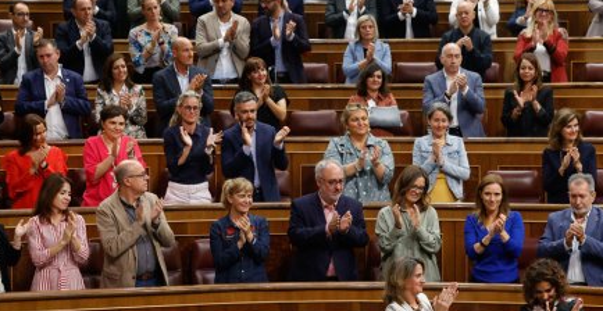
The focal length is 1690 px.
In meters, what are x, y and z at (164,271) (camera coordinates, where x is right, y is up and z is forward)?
(-0.67, -0.57, 8.26)

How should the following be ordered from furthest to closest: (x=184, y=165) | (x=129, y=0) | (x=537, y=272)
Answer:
(x=129, y=0)
(x=184, y=165)
(x=537, y=272)

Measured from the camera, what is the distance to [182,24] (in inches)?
482

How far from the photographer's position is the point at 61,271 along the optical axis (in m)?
8.09

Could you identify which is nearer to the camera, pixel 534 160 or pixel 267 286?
pixel 267 286

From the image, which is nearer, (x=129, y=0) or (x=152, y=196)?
(x=152, y=196)

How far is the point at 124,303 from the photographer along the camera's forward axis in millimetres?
7883

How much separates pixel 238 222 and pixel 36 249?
0.97 metres

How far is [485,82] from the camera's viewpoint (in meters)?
11.2

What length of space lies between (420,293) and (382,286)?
0.58 meters

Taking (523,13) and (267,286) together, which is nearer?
(267,286)

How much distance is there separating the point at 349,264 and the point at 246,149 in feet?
3.34

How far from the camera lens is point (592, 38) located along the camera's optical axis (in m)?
11.7

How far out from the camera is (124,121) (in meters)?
9.27

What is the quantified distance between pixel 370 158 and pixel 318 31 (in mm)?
3777

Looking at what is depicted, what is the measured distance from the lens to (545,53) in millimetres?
10987

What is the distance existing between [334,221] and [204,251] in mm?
779

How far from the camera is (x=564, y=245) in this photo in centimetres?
822

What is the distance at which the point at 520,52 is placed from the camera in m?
10.9

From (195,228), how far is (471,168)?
1.93m

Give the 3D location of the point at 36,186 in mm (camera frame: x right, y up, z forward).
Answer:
(-1426, -168, 9102)

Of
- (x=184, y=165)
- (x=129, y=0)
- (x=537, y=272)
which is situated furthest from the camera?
(x=129, y=0)

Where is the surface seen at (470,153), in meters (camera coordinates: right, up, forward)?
(0.98, 0.01, 9.83)
